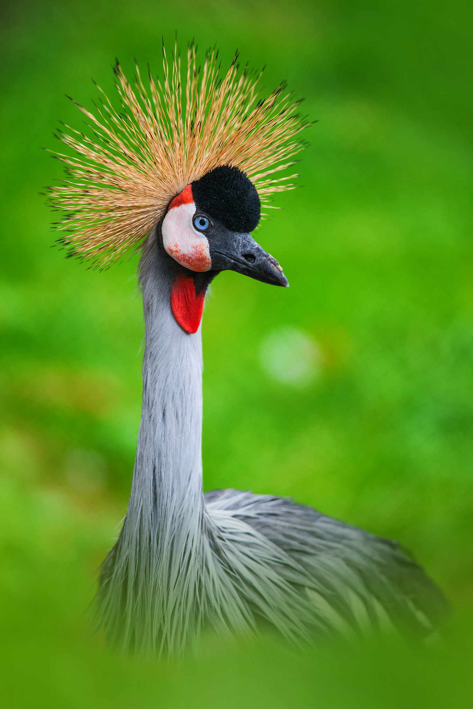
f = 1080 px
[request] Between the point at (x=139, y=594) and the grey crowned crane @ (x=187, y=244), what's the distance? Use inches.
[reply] 9.8
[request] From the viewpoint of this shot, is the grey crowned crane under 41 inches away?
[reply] Yes.
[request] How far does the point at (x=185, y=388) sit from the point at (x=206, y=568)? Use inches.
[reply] 5.2
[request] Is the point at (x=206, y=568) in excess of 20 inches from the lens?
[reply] Yes.
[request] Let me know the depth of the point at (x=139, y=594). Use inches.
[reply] 30.1
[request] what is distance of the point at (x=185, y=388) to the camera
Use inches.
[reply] 29.2
